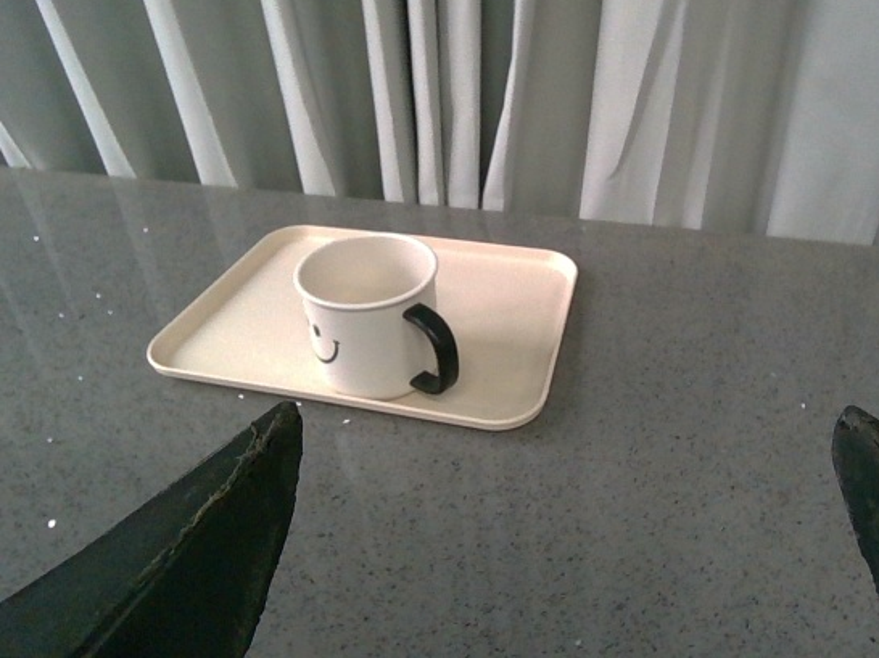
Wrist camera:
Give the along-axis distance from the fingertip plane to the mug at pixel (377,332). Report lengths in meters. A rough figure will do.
0.26 meters

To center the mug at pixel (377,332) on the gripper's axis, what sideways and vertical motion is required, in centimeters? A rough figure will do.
10 centimeters to the left / 16 centimeters down

